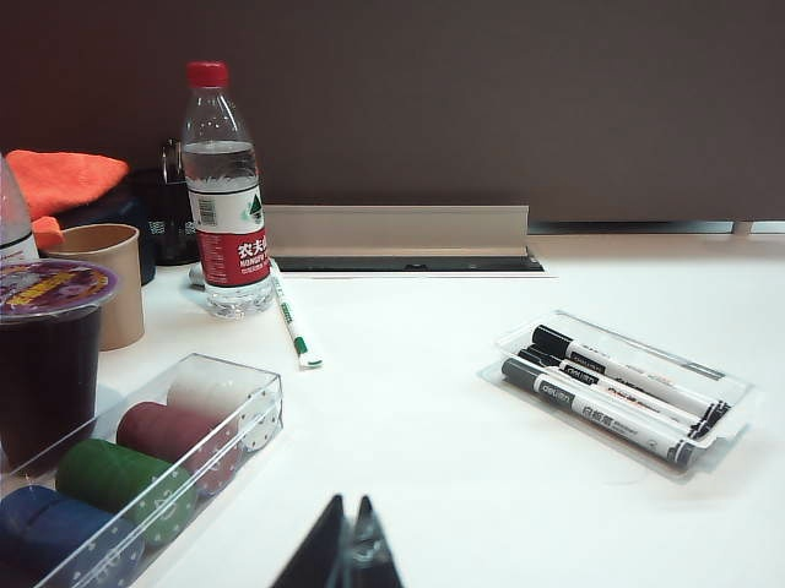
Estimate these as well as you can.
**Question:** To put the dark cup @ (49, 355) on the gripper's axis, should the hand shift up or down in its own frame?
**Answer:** down

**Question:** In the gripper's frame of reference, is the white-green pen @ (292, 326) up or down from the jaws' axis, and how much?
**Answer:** down 19.4 centimetres

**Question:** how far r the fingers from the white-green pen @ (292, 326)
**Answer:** 42.8 centimetres

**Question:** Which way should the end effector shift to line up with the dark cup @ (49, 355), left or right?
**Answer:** left

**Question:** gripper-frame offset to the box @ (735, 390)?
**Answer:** right 23.4 centimetres, down 16.3 centimetres and forward 24.1 centimetres

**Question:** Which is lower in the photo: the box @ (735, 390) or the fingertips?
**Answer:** the fingertips

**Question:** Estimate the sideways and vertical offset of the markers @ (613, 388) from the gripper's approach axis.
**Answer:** right 15.7 centimetres and down 17.2 centimetres

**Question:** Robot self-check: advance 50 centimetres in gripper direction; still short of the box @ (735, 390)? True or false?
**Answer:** false

